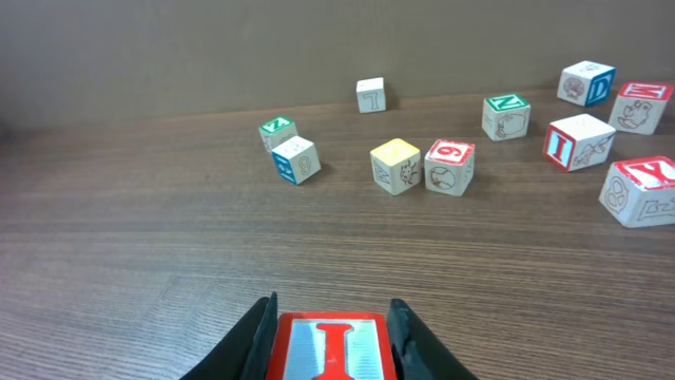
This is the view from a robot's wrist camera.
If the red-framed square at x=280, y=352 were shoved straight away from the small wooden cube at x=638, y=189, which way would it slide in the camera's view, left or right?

Left

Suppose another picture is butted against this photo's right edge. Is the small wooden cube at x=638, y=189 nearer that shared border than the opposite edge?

Yes

